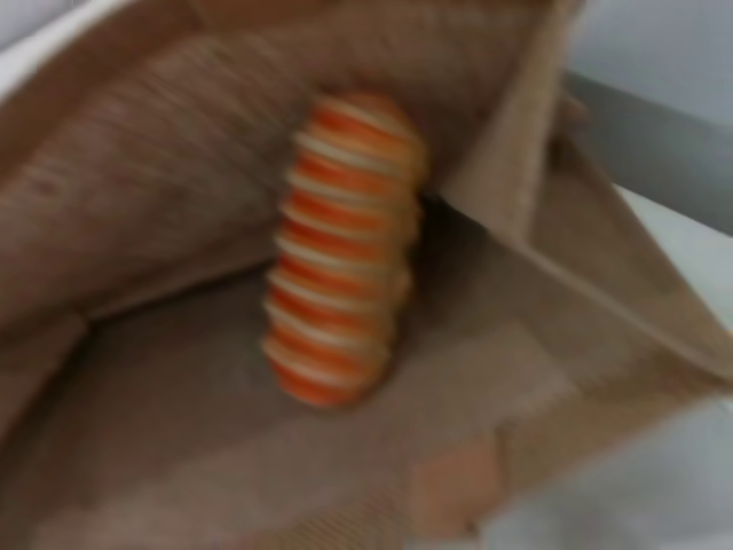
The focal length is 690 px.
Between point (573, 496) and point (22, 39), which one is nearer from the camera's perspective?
point (573, 496)

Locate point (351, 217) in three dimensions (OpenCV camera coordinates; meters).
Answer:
(-0.009, -0.024, 0.284)

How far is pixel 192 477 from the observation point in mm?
321

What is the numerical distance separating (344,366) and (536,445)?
92 millimetres

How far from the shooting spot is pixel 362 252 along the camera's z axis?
28.9 centimetres

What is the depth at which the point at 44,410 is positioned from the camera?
36.6cm

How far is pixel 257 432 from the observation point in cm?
32.7

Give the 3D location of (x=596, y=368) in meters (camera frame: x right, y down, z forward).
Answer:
(0.083, 0.034, 0.260)

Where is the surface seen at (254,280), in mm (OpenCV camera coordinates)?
(-68, 2, 394)

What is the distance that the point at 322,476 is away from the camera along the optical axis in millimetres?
301

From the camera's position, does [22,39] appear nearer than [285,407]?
No

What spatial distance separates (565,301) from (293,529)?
148 millimetres

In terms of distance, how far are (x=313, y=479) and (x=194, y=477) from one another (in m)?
0.060

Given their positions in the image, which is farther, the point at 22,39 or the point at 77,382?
the point at 22,39

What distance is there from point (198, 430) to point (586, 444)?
0.609ft

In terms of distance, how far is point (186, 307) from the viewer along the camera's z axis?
1.293 ft

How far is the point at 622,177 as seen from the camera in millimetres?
408

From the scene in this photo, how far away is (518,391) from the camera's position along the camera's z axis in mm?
277

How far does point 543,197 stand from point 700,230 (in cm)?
8.3

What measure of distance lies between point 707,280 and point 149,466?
280 millimetres

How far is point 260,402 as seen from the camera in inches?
13.29
